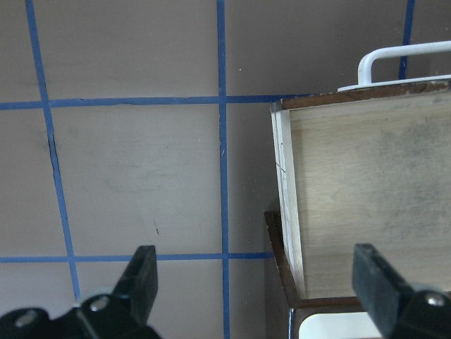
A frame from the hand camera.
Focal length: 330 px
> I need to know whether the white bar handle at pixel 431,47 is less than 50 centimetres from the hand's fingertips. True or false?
true
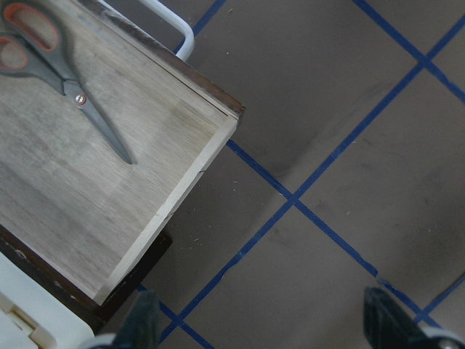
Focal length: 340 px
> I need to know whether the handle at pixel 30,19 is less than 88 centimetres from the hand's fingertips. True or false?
true
